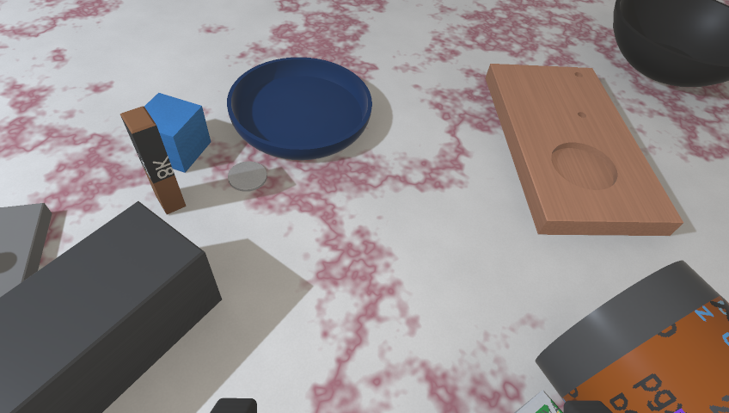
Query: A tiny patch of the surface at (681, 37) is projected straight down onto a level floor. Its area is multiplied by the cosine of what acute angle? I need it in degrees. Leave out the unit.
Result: 43
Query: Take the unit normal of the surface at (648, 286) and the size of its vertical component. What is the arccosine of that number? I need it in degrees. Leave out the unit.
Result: 12
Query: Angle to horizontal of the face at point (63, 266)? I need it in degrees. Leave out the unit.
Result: 0
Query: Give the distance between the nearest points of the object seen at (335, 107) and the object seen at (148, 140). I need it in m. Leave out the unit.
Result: 0.044
